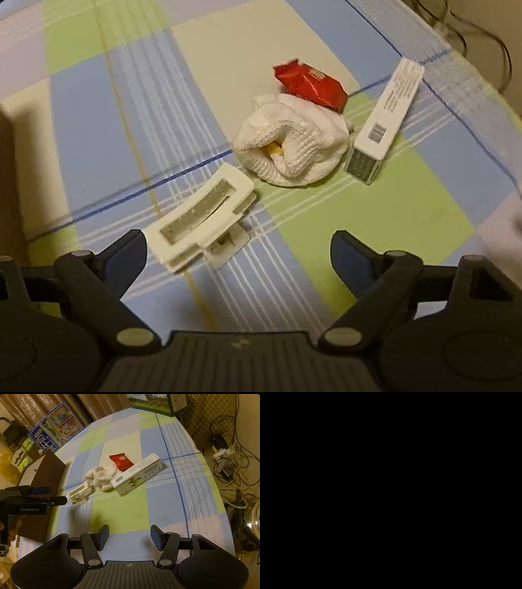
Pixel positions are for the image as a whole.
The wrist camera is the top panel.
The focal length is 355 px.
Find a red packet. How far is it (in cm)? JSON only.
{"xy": [310, 82], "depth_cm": 29.7}
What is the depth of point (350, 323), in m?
0.06
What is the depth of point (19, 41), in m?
0.37
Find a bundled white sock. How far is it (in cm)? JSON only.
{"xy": [291, 144], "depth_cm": 24.7}
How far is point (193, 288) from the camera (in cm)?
23.3
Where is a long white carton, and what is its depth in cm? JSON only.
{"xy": [389, 118], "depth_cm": 26.6}
